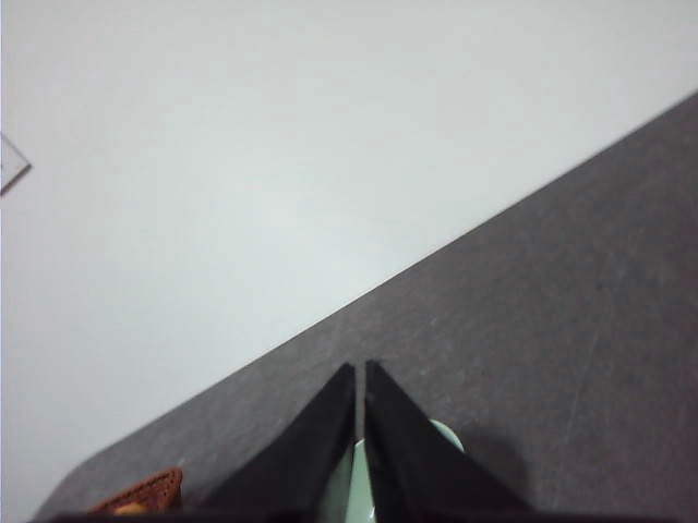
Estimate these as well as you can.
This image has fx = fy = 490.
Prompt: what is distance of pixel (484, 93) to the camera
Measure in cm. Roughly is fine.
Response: about 66cm

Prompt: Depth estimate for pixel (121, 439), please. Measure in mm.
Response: about 964mm

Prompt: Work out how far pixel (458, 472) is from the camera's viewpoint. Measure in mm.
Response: about 76mm

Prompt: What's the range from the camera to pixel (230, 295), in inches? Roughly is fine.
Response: about 33in

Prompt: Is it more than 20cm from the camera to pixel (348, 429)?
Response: no

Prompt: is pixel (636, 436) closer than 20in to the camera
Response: yes

